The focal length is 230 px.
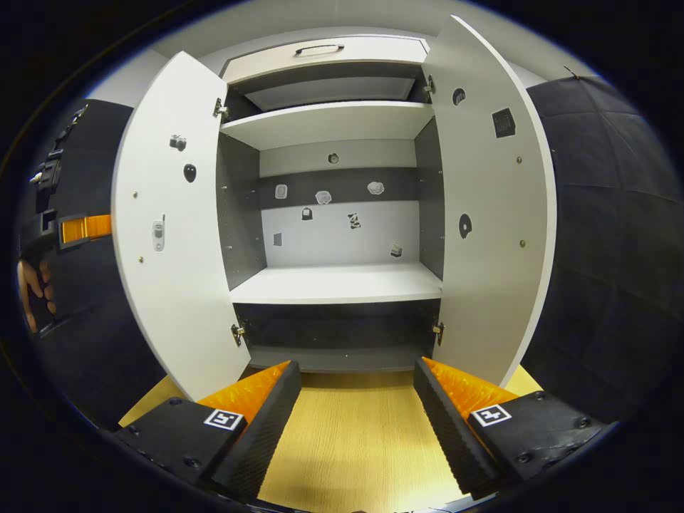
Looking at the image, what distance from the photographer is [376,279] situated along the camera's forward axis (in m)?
0.511

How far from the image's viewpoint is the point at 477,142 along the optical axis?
225mm

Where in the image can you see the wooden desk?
[353,442]

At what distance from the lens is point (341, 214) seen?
64.2cm

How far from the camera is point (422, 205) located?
23.13 inches

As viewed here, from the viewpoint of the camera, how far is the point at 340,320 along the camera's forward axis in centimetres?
66.4

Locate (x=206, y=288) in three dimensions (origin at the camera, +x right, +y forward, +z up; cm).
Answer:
(-26.0, 37.9, -6.8)

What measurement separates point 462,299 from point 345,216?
1.393 ft

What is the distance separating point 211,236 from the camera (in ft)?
1.328

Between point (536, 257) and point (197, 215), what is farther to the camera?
point (197, 215)

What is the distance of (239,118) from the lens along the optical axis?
1.550 ft

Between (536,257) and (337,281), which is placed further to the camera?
(337,281)

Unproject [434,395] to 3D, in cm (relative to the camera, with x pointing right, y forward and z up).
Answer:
(4.8, 9.3, -8.3)

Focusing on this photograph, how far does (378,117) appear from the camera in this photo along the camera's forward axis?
43.9cm

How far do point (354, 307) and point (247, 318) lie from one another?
1.040 feet

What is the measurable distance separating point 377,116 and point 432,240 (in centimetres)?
36.7

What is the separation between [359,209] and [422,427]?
65.3 cm

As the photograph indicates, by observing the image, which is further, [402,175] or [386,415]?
[402,175]
